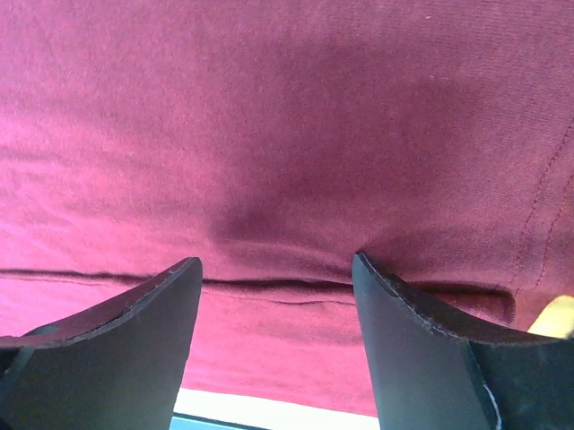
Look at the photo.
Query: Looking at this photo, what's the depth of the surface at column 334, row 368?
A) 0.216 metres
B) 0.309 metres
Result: A
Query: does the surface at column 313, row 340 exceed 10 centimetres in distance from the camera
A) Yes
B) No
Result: A
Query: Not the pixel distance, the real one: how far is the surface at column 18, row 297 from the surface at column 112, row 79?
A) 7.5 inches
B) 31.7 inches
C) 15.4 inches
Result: A
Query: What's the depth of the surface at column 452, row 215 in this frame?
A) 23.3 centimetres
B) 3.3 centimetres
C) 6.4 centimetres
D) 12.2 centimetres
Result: D
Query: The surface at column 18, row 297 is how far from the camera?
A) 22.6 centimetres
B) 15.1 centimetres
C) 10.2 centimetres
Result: A
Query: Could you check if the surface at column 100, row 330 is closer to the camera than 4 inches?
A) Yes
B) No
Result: A
